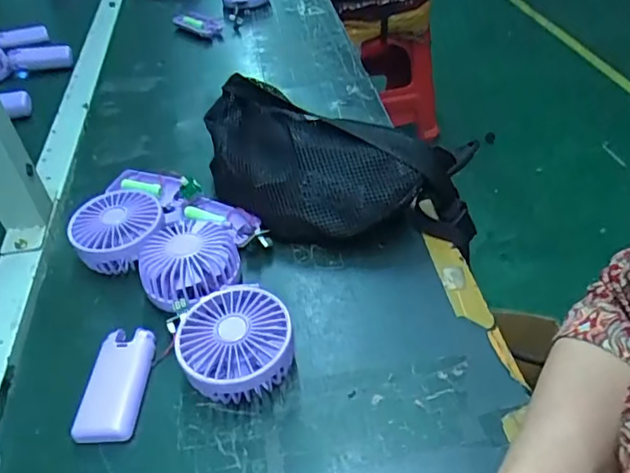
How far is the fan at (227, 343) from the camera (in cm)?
40.7
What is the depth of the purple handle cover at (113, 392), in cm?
40.7
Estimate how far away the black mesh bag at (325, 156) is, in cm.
52.7
